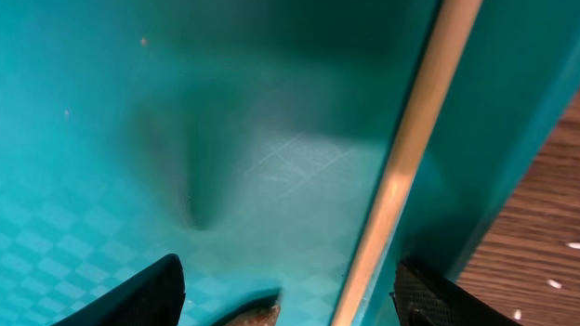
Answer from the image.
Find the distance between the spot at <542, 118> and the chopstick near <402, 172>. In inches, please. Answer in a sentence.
Going straight from the spot at <542, 118> to the chopstick near <402, 172> covers 1.3in.
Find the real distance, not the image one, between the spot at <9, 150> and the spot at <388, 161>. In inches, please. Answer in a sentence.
Measured in 3D, the distance from the spot at <9, 150> to the spot at <388, 161> is 4.5in.
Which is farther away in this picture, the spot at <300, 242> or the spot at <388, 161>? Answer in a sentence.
Of the spot at <300, 242> and the spot at <388, 161>, the camera is farther from the spot at <300, 242>.
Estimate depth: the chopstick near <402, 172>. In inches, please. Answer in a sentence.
From where the picture was taken, the chopstick near <402, 172> is about 3.1in away.
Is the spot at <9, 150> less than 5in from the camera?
Yes.
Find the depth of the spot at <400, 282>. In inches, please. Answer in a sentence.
Looking through the camera, the spot at <400, 282> is about 3.6in away.
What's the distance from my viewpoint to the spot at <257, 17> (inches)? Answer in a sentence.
Looking through the camera, the spot at <257, 17> is about 2.5in away.
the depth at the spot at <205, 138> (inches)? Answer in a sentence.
The spot at <205, 138> has a depth from the camera of 3.2in.
